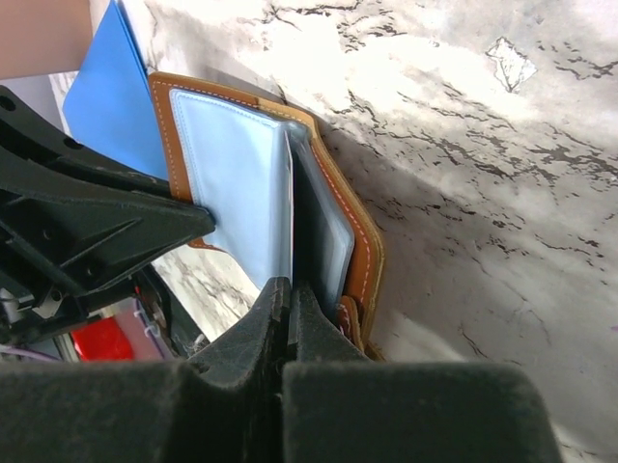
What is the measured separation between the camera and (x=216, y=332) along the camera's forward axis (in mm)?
340

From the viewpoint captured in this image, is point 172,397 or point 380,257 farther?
point 380,257

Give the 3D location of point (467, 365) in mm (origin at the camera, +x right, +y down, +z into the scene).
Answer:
(13, 11, 34)

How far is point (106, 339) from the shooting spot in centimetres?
80.7

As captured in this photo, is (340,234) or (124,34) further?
(124,34)

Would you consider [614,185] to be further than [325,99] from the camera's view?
No

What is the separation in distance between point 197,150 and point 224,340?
12.3 cm

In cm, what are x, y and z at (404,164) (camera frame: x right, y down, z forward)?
(2.9, -2.0, 12.8)

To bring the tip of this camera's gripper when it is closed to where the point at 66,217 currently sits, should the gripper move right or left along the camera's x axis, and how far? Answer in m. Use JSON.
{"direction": "left", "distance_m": 0.111}

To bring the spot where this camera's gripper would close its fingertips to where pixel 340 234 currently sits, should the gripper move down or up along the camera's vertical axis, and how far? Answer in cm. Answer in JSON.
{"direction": "up", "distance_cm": 1.9}

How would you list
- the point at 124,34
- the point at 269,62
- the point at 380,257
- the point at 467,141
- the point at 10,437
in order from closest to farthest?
the point at 10,437 < the point at 467,141 < the point at 380,257 < the point at 269,62 < the point at 124,34

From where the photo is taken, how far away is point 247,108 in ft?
0.533

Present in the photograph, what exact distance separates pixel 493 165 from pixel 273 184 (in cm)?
7.8

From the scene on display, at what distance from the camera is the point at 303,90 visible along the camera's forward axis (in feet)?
0.505

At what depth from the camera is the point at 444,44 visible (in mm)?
105

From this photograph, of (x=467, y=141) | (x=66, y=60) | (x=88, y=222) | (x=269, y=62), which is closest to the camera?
(x=467, y=141)

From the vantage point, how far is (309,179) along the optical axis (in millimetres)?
143

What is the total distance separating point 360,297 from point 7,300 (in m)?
0.411

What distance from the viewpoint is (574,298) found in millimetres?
100

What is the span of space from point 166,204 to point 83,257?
2.09 inches

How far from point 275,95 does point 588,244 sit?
0.121m

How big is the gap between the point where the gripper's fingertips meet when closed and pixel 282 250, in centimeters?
1.7

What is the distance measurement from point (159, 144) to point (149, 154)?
2.5cm

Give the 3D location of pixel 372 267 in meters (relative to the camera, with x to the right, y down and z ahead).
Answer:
(0.019, 0.011, 0.129)

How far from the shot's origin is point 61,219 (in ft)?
0.658

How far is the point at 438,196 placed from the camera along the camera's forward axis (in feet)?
0.401

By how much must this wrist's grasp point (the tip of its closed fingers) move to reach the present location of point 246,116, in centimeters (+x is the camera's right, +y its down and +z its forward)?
(-1.7, -6.3, 0.7)
